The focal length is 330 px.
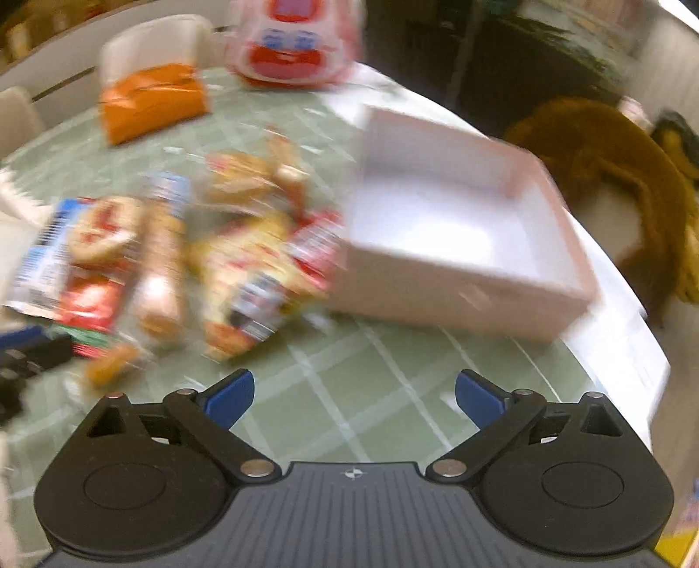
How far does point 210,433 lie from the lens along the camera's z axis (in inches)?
2.57

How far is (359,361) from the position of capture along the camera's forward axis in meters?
0.221

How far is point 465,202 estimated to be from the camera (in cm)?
33.4

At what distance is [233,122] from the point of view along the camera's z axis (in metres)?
0.364

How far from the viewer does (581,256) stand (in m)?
0.223

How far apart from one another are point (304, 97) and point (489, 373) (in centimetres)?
44.3

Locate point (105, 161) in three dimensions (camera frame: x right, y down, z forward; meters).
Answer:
(-0.317, -0.174, 0.299)

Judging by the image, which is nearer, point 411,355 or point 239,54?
point 411,355

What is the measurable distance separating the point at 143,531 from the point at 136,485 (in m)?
0.012

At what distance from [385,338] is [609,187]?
22.82 inches

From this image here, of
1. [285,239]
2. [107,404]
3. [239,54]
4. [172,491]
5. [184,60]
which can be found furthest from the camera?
[239,54]

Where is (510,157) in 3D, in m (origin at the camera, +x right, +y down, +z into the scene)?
(0.180, -0.161, 0.319)

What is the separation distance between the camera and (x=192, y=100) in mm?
342

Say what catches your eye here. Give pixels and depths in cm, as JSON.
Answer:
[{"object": "open pink box", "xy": [459, 227], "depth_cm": 31.0}]

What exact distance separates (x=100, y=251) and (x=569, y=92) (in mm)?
2025

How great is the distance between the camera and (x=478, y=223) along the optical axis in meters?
0.320

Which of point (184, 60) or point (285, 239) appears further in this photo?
point (184, 60)

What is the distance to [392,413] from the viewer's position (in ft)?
0.670
